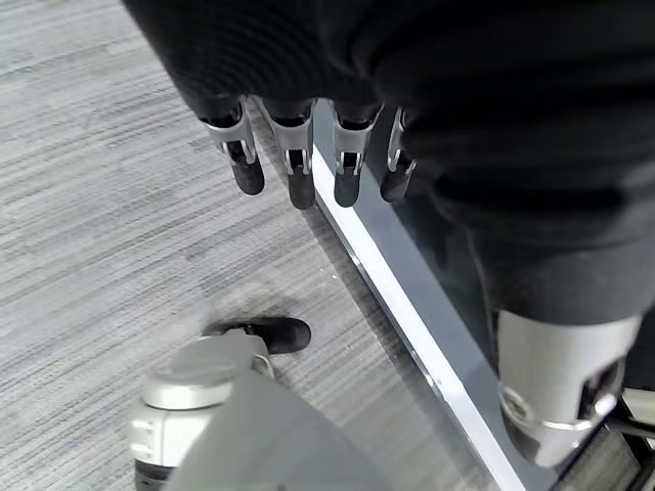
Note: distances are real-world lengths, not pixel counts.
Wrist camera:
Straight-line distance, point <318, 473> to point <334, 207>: 15.6 inches.
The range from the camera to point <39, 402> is 19.0 inches.
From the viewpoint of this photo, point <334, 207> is 19.3 inches away.
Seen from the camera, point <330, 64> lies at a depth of 2.6 inches.
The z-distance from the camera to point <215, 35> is 2.5 inches.
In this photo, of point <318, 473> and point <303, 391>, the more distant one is point <303, 391>.
